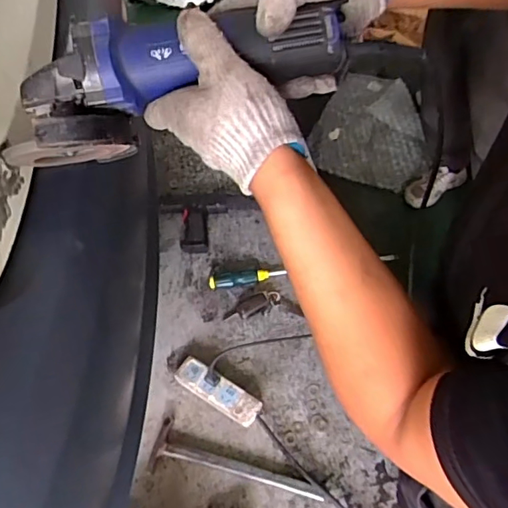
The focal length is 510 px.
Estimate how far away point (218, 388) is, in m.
0.942
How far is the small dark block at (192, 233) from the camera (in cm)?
117.6
